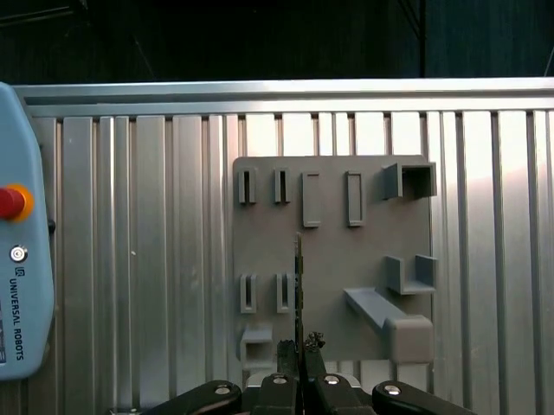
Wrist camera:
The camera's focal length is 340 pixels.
The vector from the surface at (465, 126) to the surface at (502, 17) has a length of 1190 millimetres.
The camera is separated from the surface at (43, 158) by 362 millimetres.
Judging by eye, the surface at (152, 231) is 365 millimetres from the camera.
A string stretched from the surface at (338, 188) to the surface at (152, 231) would measure 203 millimetres.
The range from the camera to the surface at (338, 188) is 362 millimetres.
The surface at (340, 235) and the surface at (43, 158) are 326 millimetres apart.
The scene depth at the surface at (465, 126) is 372 millimetres.
In camera coordinates, the surface at (340, 57) has a depth of 1179 millimetres.
